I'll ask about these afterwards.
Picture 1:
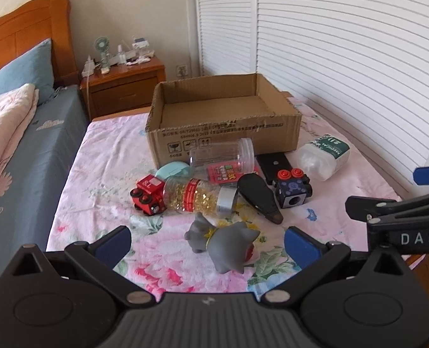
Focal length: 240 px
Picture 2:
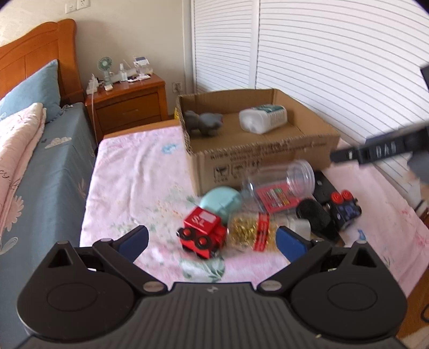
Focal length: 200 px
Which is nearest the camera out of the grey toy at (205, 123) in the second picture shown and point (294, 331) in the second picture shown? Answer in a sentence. For the grey toy at (205, 123) in the second picture shown versus point (294, 331) in the second picture shown, closer to the camera is point (294, 331) in the second picture shown.
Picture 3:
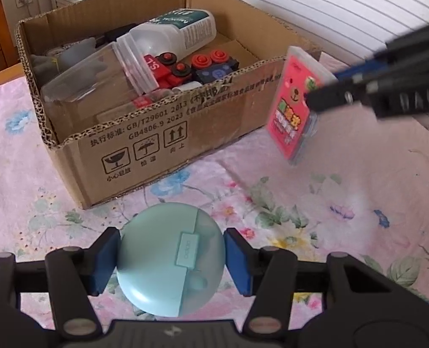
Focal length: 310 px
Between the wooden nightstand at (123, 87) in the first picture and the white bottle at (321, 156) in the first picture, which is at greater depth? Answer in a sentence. Between the wooden nightstand at (123, 87) in the first picture and the white bottle at (321, 156) in the first picture, the greater distance from the camera belongs to the wooden nightstand.
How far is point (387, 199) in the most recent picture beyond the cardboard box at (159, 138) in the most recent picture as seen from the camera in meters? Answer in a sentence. Depth-wise, point (387, 199) in the most recent picture exceeds the cardboard box at (159, 138) in the most recent picture by 0.045m.
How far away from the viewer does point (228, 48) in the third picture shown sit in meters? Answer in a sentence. Point (228, 48) in the third picture shown lies at roughly 0.358m from the camera.
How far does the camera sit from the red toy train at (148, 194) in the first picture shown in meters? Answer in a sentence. Relative to the camera, the red toy train at (148, 194) in the first picture shown sits at a depth of 0.313m.
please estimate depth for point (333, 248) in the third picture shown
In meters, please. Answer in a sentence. Seen from the camera, point (333, 248) in the third picture shown lies at a depth of 0.232m.
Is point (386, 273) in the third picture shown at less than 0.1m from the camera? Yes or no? No
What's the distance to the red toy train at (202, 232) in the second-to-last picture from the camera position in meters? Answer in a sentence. The distance from the camera to the red toy train at (202, 232) in the second-to-last picture is 0.216m.
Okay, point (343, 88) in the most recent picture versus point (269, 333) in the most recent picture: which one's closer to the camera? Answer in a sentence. When point (343, 88) in the most recent picture and point (269, 333) in the most recent picture are compared by distance to the camera, the closer is point (269, 333) in the most recent picture.
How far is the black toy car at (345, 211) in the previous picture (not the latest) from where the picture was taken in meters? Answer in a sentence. Looking through the camera, the black toy car at (345, 211) in the previous picture (not the latest) is about 0.226m away.
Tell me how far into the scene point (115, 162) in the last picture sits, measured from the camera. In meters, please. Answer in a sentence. The estimated depth of point (115, 162) in the last picture from the camera is 0.210m.
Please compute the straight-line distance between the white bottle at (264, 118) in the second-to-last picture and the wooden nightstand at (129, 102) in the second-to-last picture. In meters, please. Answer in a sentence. distance from the white bottle at (264, 118) in the second-to-last picture to the wooden nightstand at (129, 102) in the second-to-last picture is roughly 0.920m
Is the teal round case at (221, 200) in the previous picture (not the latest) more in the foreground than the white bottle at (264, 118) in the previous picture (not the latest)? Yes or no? Yes
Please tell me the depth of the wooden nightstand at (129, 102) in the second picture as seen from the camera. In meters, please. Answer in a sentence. Along the camera's viewing axis, the wooden nightstand at (129, 102) in the second picture is 1.000m out.
